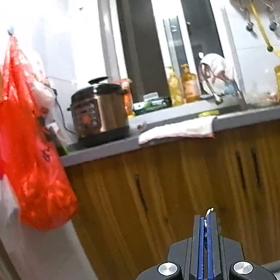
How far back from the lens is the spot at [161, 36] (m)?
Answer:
It's about 1.561 m away.
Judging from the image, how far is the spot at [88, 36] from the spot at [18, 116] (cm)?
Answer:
I get 94.1 cm.
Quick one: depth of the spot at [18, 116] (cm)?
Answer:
61.7 cm from the camera.
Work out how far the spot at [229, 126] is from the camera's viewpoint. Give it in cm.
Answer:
Somewhere near 81.3 cm.
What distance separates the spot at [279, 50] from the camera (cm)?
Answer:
I'd estimate 114.2 cm.
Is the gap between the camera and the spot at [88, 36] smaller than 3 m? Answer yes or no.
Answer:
Yes.
